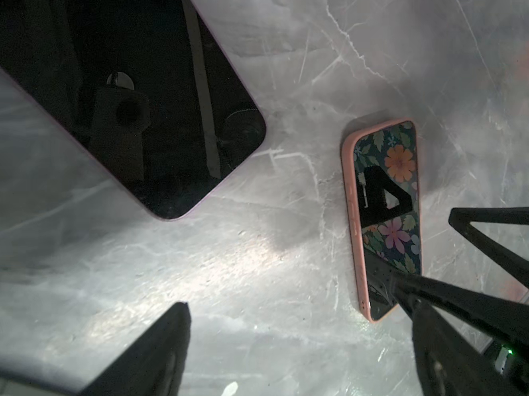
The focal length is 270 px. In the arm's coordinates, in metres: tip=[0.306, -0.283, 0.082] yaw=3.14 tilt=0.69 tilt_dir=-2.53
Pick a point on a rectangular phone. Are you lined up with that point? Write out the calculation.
Rectangular phone: pixel (378, 157)
Where the gripper would land, going straight down: (232, 251)
Offset right in the image ≈ 0.113 m
Offset up in the image ≈ 0.046 m
Image right, in the arm's axes = (cos(yaw), sin(yaw)) = (cos(3.14), sin(3.14)) = (-1.000, 0.002)
Image up, in the arm's axes = (-sin(yaw), cos(yaw)) = (-0.002, -1.000)
Move = offset right × image right + offset up × image up = 0.113 × (-1.000, 0.002) + 0.046 × (-0.002, -1.000) = (-0.113, -0.046) m
Goal = tip + move = (0.306, -0.283) + (-0.113, -0.046) = (0.193, -0.329) m
Length of the move = √((-0.113)² + (-0.046)²) = 0.122 m
Lined up (within 0.02 m)? 0.122 ≥ 0.02, so no
